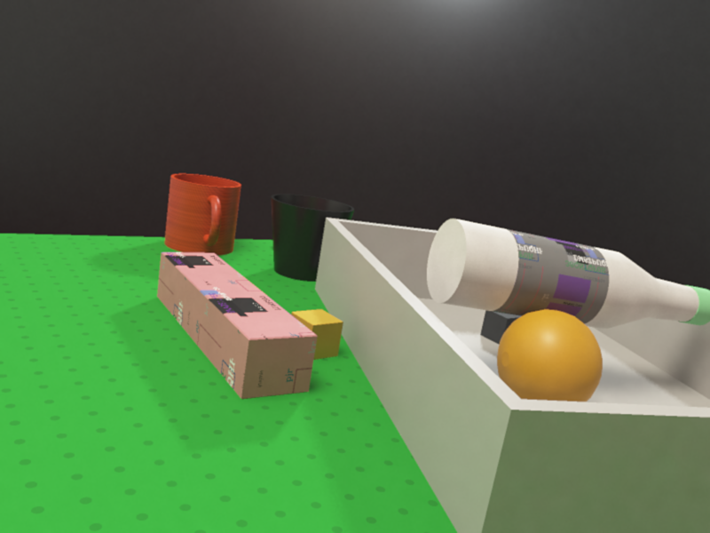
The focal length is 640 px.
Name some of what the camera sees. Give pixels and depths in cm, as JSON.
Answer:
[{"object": "cup", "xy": [302, 232], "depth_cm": 66.1}, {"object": "box", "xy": [237, 325], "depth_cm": 40.9}, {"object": "bottle", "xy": [551, 279], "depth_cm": 44.5}, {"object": "mug", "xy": [199, 213], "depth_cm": 70.4}]

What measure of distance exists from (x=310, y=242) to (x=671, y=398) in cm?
35.9

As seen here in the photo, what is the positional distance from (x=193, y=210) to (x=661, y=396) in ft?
1.606

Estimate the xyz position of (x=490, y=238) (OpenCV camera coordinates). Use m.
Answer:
(0.092, -0.019, 0.438)

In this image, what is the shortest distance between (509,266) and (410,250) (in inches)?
9.21

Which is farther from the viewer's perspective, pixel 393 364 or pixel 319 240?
pixel 319 240

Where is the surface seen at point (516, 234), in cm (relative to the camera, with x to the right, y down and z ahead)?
(11.3, -2.2, 45.3)

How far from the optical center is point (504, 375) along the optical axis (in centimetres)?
43.8

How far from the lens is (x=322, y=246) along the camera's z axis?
0.646m

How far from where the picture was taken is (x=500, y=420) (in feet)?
0.910

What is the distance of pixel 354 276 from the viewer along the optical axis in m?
0.522

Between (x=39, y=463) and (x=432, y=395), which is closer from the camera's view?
(x=39, y=463)

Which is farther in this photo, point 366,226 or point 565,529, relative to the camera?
point 366,226

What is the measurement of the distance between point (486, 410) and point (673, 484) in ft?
0.326

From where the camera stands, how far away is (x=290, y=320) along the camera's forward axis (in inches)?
17.13

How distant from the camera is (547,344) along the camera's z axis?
41.5cm

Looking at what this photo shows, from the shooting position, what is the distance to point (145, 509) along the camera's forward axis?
28.6 cm

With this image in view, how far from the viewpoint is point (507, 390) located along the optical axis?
28.9 cm
